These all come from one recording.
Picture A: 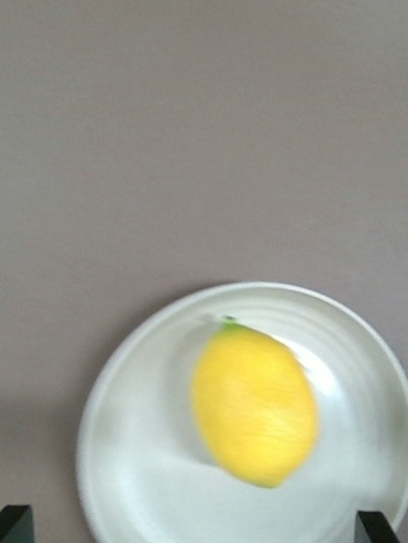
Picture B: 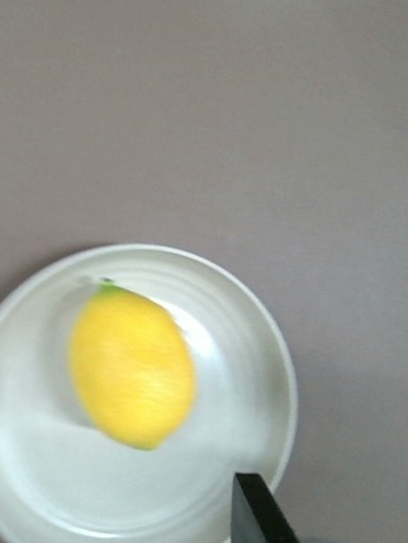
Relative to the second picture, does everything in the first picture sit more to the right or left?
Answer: right
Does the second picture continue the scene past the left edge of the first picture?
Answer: no
